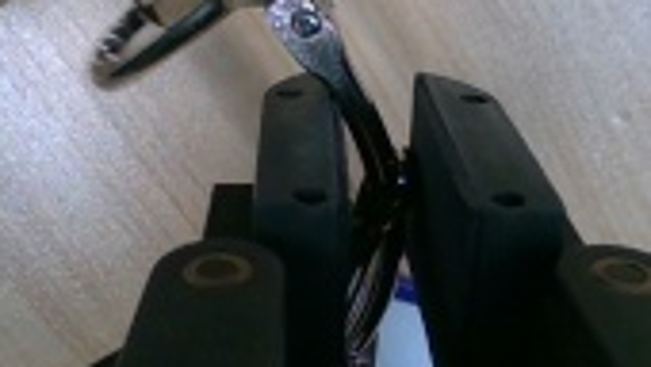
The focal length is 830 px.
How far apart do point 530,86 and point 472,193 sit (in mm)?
53

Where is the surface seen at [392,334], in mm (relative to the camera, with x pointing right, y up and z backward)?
(9, -19, -109)

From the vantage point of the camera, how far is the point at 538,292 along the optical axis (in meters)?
0.08

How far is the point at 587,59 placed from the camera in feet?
0.41

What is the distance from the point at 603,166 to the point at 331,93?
0.06 meters

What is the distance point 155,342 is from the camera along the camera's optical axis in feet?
0.21

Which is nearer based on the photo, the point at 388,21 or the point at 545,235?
the point at 545,235

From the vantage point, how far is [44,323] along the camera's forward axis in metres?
0.13

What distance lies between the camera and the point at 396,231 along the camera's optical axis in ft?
0.32

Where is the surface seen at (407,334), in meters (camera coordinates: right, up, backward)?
(0.010, -0.019, -0.109)

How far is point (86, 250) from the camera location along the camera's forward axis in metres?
0.13

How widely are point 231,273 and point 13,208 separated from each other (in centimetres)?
6.3

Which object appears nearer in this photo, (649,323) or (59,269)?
(649,323)

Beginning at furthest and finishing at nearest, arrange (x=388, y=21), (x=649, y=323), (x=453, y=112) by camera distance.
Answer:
(x=388, y=21), (x=453, y=112), (x=649, y=323)

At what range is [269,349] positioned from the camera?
2.48 inches

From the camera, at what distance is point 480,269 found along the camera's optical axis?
0.08 metres

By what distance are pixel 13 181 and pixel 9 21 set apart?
0.02 m

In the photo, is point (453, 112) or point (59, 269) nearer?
point (453, 112)

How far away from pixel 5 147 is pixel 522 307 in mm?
78

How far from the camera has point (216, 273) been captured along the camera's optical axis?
71 millimetres

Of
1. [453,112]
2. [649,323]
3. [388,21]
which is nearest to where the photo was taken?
[649,323]

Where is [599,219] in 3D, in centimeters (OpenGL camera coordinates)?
(4.4, -0.6, -13.4)
